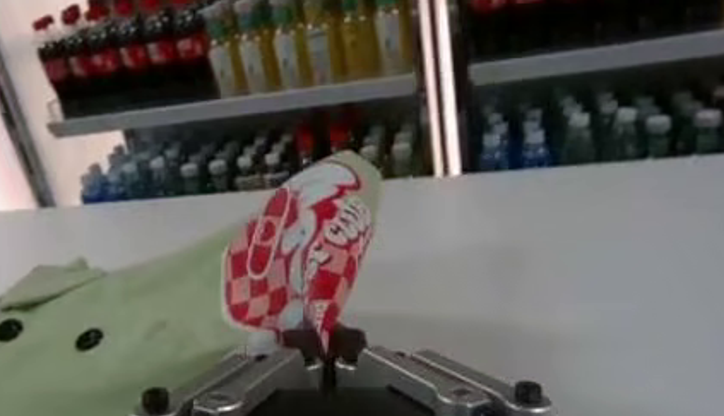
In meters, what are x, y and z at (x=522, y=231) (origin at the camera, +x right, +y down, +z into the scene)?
(0.100, 0.015, 0.366)

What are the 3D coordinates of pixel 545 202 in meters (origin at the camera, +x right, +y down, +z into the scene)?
(0.123, -0.003, 0.397)

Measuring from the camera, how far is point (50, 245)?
1.486 ft

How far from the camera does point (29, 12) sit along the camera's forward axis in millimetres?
1843

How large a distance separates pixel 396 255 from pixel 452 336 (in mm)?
86

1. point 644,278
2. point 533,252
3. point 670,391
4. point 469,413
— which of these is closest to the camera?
point 469,413

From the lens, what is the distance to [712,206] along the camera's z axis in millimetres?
363

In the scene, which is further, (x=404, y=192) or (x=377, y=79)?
(x=377, y=79)

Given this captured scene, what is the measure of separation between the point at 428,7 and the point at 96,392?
0.866 m

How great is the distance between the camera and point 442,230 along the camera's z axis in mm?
382

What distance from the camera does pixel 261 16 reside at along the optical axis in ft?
3.834

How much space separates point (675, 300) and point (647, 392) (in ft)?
0.226

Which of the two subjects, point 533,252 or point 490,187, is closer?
point 533,252

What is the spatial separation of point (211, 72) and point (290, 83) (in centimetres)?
18.5

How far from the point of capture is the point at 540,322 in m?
0.287

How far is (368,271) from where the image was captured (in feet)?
1.154

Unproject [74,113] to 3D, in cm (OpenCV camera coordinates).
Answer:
(-68.0, -22.3, 128.4)

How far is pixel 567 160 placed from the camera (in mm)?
1153

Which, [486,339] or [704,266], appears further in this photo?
[704,266]

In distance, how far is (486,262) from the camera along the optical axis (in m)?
0.342

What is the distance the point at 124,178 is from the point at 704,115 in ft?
4.043

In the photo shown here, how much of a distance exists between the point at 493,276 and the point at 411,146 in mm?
888

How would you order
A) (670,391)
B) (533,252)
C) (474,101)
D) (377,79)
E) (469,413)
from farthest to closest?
(474,101)
(377,79)
(533,252)
(670,391)
(469,413)
